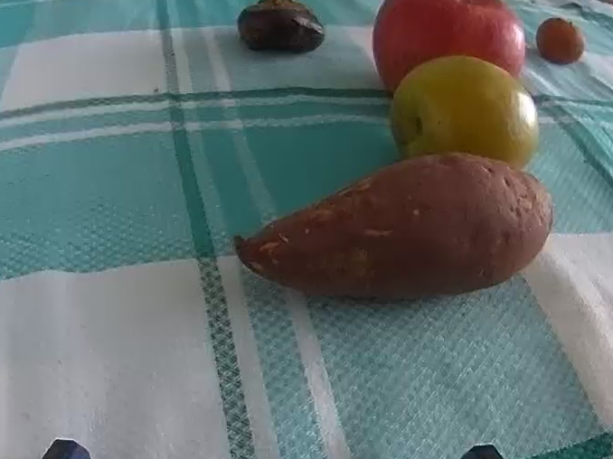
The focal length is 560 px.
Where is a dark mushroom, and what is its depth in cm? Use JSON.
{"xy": [279, 23], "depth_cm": 23.9}
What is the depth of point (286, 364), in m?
0.14
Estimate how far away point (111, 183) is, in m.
0.18
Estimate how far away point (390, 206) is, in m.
0.14
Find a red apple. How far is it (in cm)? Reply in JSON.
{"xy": [436, 14], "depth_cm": 19.0}
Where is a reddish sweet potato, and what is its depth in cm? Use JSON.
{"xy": [456, 222], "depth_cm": 13.8}
